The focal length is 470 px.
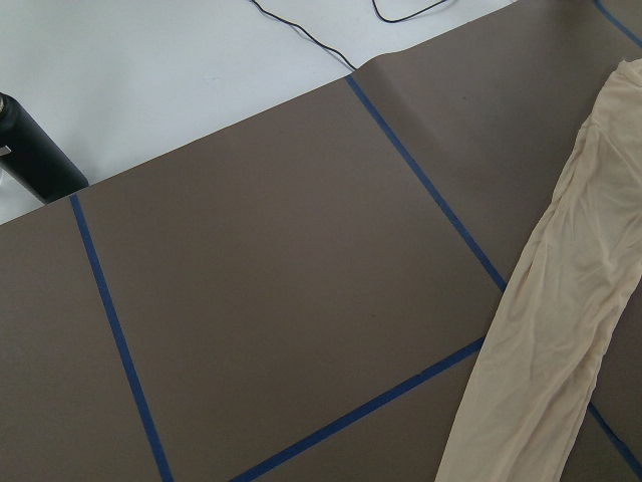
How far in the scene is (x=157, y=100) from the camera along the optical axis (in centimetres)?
78.7

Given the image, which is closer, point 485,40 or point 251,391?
point 251,391

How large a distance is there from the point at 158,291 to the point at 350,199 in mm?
250

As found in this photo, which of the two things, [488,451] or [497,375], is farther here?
[497,375]

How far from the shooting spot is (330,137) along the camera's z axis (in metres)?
0.61

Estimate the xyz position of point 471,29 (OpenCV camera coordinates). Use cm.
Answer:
(22.2, -31.6, 68.7)

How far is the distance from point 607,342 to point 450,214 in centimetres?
21.2

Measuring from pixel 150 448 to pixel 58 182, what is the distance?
393mm

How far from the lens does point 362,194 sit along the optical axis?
0.58 m

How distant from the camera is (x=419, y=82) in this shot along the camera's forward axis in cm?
64.7

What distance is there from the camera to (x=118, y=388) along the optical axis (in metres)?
0.49

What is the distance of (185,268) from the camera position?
1.781ft

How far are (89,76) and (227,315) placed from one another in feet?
1.85

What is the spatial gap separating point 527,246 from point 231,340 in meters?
0.35

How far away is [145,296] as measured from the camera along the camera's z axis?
530 millimetres

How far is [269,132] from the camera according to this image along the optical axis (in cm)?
62.3

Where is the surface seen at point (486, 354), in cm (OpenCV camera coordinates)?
(17.1, 11.6, 48.5)

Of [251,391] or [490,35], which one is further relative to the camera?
[490,35]

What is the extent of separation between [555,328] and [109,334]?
480mm

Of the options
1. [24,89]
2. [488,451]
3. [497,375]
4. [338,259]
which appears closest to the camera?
[488,451]

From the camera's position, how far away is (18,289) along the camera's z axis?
53.9cm

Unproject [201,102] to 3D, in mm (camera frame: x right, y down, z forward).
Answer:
(-202, -236, 782)

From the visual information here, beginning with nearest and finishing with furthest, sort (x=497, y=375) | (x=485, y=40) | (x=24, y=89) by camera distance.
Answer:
(x=497, y=375)
(x=485, y=40)
(x=24, y=89)
